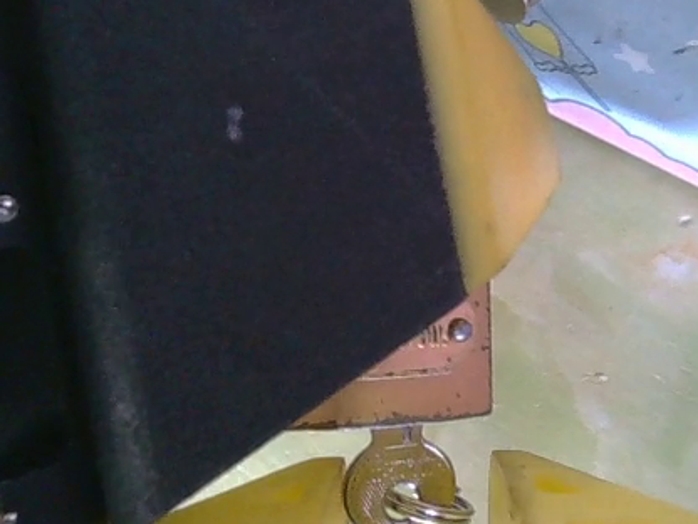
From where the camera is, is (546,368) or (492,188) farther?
(546,368)

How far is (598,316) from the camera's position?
126 mm

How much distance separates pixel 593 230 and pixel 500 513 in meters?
0.068

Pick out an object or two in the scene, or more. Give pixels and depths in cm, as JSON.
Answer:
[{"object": "key", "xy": [396, 484], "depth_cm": 9.1}, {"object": "padlock", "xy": [428, 363], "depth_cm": 8.5}]

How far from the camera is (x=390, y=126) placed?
0.195ft

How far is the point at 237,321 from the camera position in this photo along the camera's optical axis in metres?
0.055

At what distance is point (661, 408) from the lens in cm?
12.0

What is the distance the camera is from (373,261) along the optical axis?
0.192 ft

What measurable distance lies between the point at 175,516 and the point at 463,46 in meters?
0.060

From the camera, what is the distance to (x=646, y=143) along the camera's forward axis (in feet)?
0.377

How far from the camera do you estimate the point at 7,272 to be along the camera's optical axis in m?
0.057

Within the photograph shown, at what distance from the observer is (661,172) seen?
0.127 m

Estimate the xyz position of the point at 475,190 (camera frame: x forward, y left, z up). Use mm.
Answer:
(62, -12, 7)

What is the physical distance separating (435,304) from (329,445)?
82 millimetres

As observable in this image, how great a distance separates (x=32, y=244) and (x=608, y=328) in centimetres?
10.4

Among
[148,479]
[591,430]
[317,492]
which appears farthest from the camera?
[591,430]

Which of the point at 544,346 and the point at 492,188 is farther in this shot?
the point at 544,346

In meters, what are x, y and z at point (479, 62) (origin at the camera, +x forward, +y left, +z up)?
(0.065, -0.013, 0.020)
